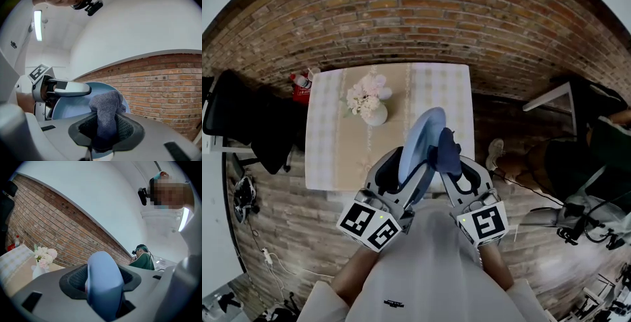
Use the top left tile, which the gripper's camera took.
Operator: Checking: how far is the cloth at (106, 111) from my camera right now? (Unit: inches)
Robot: 3.2
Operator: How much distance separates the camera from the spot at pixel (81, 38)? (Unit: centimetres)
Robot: 168.2
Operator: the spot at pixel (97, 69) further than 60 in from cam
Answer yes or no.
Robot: No.
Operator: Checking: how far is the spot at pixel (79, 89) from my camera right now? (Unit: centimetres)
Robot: 11.2
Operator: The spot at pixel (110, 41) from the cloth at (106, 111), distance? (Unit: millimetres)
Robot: 912
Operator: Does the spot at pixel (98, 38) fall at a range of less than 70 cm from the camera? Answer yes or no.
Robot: No.
